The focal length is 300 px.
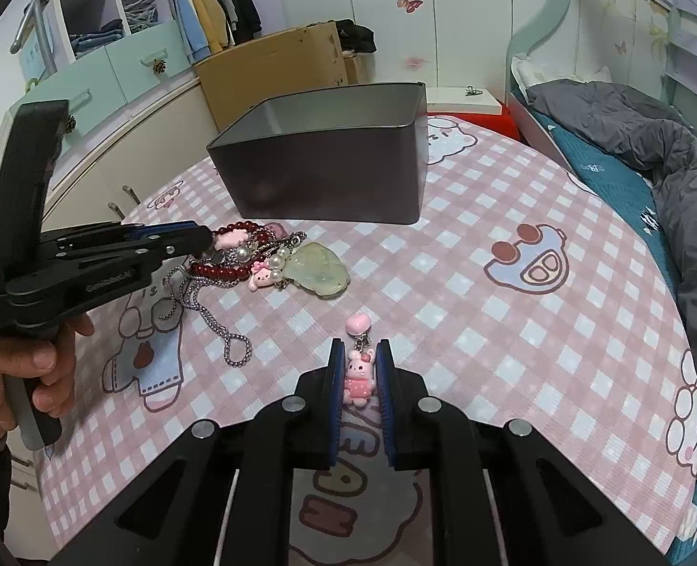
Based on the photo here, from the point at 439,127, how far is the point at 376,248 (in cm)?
16.8

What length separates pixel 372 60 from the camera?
1.189 meters

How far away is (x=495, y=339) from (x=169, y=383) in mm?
179

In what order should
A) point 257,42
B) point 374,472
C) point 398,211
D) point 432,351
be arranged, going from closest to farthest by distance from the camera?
point 374,472, point 432,351, point 398,211, point 257,42

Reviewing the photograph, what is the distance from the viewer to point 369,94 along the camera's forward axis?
20.0 centimetres

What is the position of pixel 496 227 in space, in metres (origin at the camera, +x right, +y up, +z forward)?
(0.094, 0.035, 0.169)

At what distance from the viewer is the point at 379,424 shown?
115mm

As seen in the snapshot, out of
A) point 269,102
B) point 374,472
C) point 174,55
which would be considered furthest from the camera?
point 174,55

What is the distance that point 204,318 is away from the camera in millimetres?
168

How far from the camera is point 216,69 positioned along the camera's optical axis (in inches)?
27.85

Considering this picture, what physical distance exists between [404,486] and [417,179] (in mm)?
158

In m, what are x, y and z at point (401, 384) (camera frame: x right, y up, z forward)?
(0.016, -0.031, 0.086)

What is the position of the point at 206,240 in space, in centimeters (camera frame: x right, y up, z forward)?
(-9.9, 2.9, 18.8)

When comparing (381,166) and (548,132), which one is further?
(548,132)

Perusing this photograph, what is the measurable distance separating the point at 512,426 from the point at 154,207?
0.369m

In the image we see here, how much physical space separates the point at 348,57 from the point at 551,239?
1.234 m

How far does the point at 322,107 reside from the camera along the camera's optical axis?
0.219m

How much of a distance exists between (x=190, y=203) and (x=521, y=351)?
11.94 inches

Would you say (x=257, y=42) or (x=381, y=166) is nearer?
(x=381, y=166)

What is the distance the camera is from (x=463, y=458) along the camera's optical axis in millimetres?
54

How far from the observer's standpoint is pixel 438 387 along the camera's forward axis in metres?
0.120

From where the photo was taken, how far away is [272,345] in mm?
149
